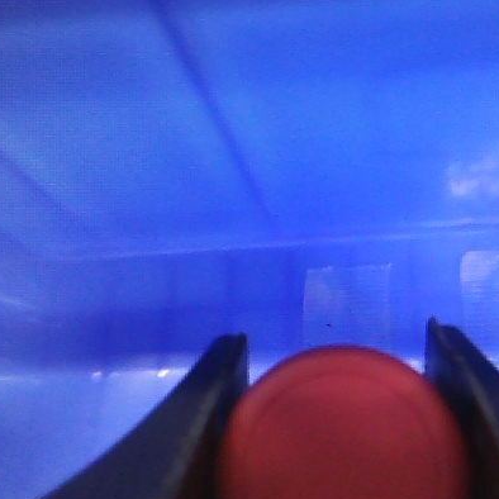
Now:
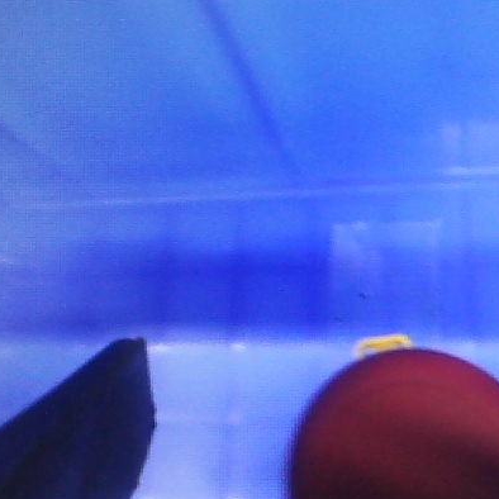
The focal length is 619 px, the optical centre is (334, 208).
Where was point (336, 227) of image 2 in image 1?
[309, 271]
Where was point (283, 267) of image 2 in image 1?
[266, 304]
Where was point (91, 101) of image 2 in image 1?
[123, 177]
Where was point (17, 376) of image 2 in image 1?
[46, 400]
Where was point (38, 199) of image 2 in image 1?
[67, 252]
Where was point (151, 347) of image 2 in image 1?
[158, 372]
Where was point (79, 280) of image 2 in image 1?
[97, 319]
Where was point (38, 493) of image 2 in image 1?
on the gripper
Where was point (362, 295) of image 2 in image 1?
[330, 325]
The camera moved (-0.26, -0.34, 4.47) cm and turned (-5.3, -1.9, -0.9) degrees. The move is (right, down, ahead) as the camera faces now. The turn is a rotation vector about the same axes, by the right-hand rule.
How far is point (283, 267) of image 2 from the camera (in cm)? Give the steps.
Match in image 1: (266, 304)
Lens distortion: small
With the camera's turn undone = (266, 304) rotated by (5.3, 1.9, 0.9) degrees = (286, 245)
Disparity in y = 245 − 267 = -22 px
Pixels from centre = 245 − 208 = 37 px
Depth = (focal length × move down − pixels from centre × move ahead) / disparity = (619 × (-0.34) − 37 × 4.47) / (-22) = (-210.46 − 165.39) / (-22) = -375.85 / (-22) = 17.1 cm
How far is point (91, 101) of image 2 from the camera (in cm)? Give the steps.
Match in image 1: (123, 177)
Lens distortion: small
With the camera's turn undone = (123, 177) rotated by (5.3, 1.9, 0.9) degrees = (145, 117)
Disparity in x = 145 − 91 = 54 px
Pixels from centre = 145 − 334 = -189 px
Depth = (focal length × move right − pixels from centre × move ahead) / disparity = (619 × (-0.26) − (-189) × 4.47) / 54 = (-160.94 − (-844.83)) / 54 = 683.89 / 54 = 12.7 cm
